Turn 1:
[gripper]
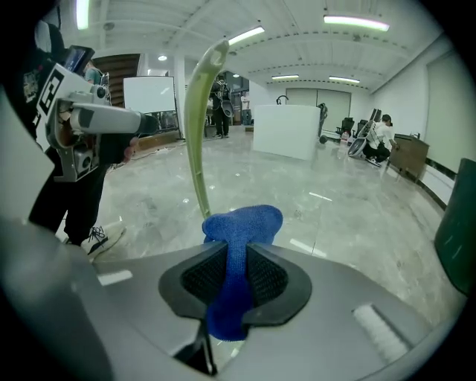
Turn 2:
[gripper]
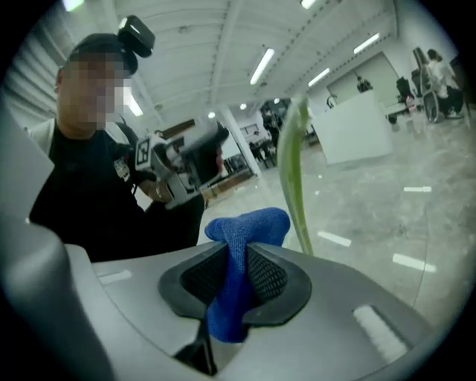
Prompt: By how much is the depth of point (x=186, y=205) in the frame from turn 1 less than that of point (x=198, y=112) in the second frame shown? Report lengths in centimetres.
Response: 256.5

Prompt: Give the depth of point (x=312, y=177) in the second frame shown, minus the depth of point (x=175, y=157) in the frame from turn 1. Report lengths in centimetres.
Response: -27.8

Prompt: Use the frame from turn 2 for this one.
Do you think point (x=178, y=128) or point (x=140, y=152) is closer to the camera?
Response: point (x=140, y=152)

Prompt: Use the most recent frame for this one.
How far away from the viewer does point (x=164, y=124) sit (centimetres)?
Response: 276.6

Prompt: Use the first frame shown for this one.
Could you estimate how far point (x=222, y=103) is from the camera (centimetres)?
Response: 241.4

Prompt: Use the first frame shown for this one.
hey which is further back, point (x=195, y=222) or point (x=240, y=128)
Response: point (x=240, y=128)

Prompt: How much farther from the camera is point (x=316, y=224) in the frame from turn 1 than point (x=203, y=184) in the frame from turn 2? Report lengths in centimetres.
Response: 15.2

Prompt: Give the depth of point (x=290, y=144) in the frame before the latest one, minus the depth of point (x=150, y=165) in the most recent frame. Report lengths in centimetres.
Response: 95.5

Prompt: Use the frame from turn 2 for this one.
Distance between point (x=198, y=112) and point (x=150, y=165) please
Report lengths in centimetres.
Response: 387.4

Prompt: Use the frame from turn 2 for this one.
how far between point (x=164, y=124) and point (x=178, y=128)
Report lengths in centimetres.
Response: 50.2

